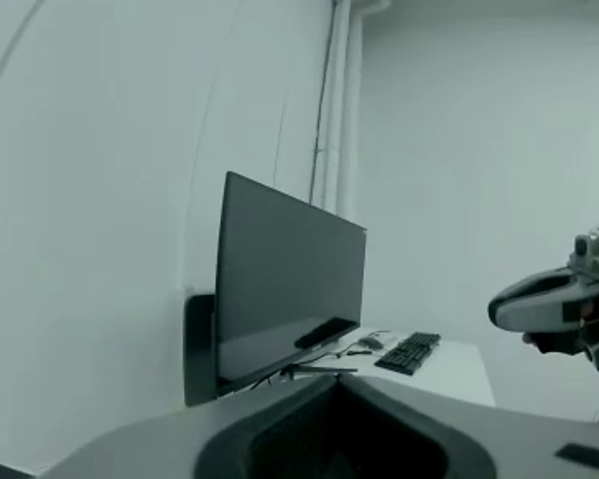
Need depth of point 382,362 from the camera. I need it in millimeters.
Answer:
749 mm
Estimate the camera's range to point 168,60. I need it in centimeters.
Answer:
50.0 cm
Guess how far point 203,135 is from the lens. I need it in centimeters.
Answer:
60.3 cm
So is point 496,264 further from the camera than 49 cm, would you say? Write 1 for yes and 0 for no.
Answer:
1
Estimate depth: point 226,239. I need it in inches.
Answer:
15.9 in
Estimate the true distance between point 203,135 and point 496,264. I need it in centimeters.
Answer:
128.3 cm
